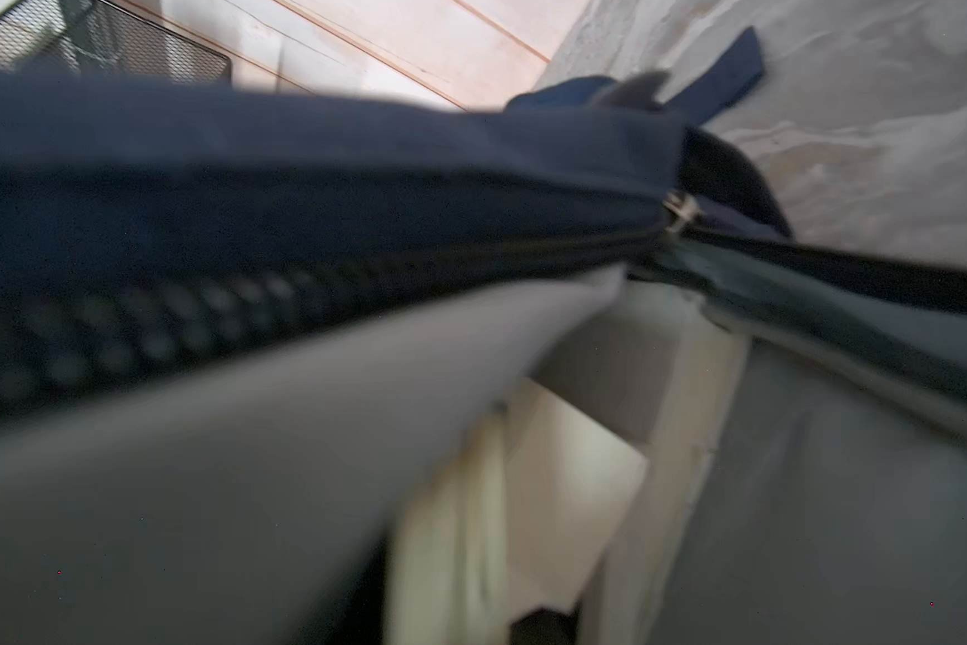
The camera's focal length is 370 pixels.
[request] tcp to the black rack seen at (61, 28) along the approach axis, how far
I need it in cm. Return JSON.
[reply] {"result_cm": 29}
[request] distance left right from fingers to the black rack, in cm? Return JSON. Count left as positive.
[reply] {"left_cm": 29}
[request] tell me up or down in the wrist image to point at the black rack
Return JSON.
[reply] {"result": "up"}
